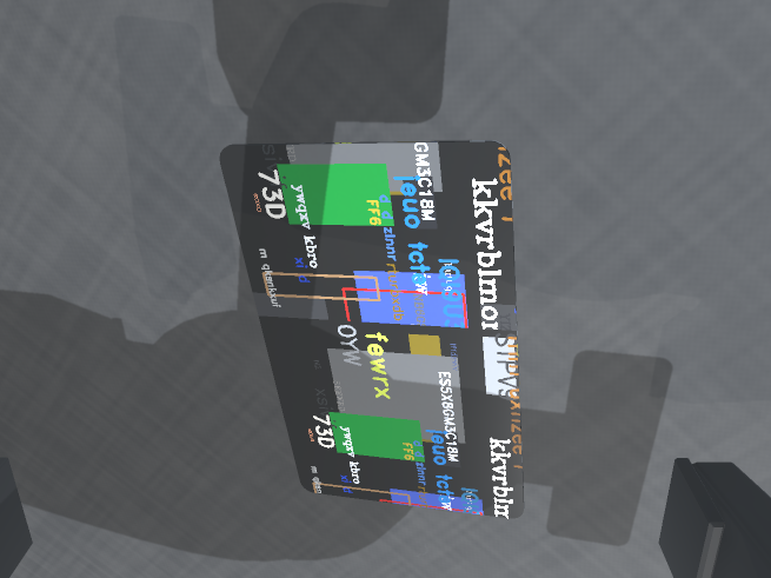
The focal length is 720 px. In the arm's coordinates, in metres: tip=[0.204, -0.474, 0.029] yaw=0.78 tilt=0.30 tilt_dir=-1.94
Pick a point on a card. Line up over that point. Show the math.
Card: pixel (389, 314)
Going straight down, the gripper lands at: (421, 345)
Offset right in the picture ≈ -0.006 m
Offset up in the picture ≈ 0.006 m
Picture right, in the arm's axes = (cos(yaw), sin(yaw)) = (cos(0.78), sin(0.78)) = (0.711, 0.703)
Picture up, in the arm's axes = (-sin(yaw), cos(yaw)) = (-0.703, 0.711)
Move = offset right × picture right + offset up × picture up = -0.006 × (0.711, 0.703) + 0.006 × (-0.703, 0.711) = (-0.008, 0.000) m
New position = tip + move = (0.204, -0.474) + (-0.008, 0.000) = (0.196, -0.474) m
Distance to move = √((-0.008)² + 0.000²) = 0.008 m
Already lined up (within 0.02 m)? 0.008 < 0.02, so yes
